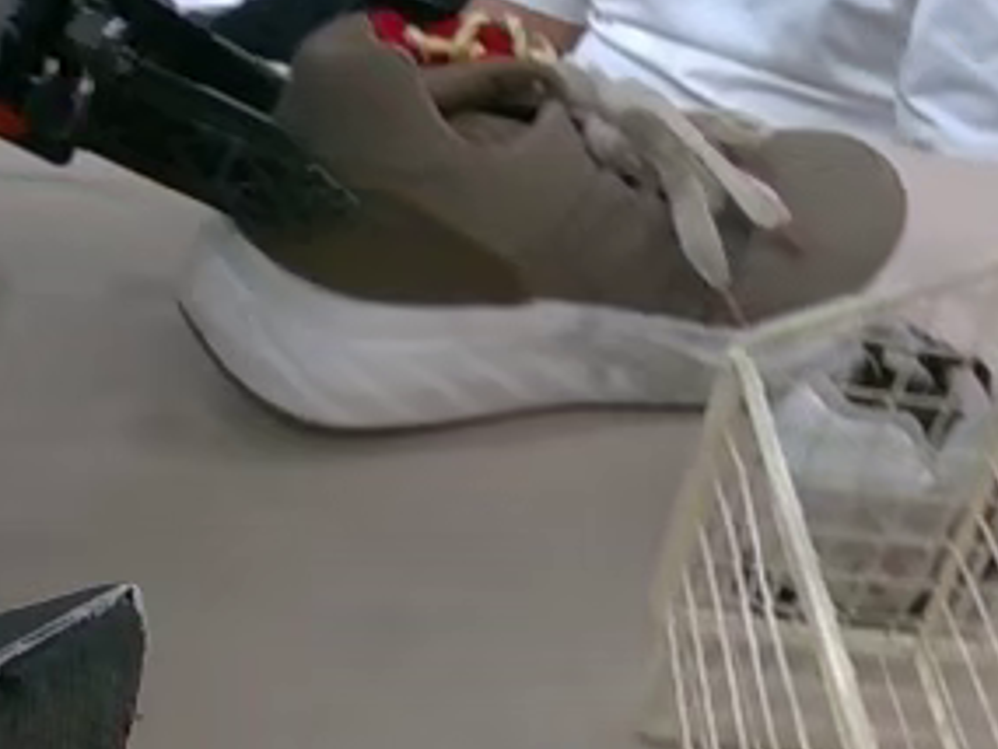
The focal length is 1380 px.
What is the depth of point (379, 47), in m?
0.370
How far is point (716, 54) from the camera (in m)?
0.884
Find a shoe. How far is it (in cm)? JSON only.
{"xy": [555, 243], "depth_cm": 40.4}
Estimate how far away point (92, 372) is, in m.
0.381
